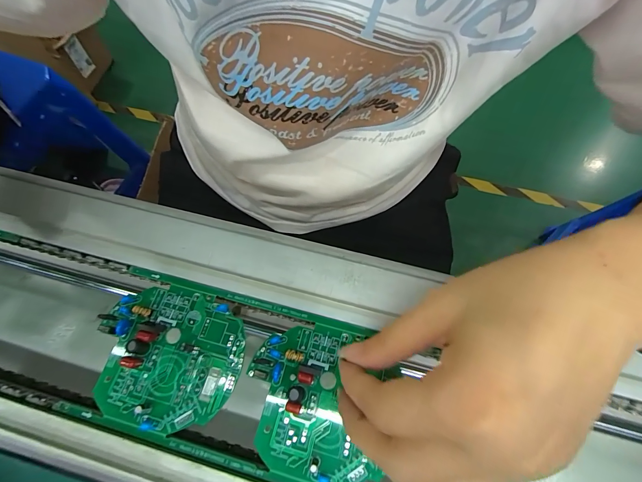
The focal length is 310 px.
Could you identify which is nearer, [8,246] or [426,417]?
[426,417]

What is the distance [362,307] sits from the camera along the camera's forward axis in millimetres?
202

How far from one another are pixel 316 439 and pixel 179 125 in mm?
418

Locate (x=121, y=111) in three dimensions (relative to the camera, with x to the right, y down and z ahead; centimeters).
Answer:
(-78.7, -51.1, 123.6)

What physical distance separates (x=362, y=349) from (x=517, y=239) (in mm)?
1082

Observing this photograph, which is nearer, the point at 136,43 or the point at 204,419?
the point at 204,419

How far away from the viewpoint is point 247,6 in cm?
17.3

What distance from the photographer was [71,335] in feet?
1.323

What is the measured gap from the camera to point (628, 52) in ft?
0.588

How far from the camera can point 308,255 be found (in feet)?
0.710

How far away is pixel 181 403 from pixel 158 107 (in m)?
1.372

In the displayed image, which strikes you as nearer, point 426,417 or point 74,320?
point 426,417

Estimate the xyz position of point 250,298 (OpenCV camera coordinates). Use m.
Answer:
(-0.048, 0.039, 0.216)

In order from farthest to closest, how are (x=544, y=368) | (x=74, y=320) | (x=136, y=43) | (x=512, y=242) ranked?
1. (x=136, y=43)
2. (x=512, y=242)
3. (x=74, y=320)
4. (x=544, y=368)

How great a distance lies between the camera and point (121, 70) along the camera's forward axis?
1.252m

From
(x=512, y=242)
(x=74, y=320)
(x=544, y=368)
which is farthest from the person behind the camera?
(x=512, y=242)

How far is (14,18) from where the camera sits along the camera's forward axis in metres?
0.211

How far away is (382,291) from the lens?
20.4 cm

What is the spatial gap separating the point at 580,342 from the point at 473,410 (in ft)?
0.148

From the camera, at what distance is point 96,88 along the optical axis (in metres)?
1.276

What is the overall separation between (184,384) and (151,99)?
4.539 feet

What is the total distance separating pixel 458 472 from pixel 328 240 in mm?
291

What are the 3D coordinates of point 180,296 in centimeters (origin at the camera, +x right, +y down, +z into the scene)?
(-9.8, 3.9, 21.7)
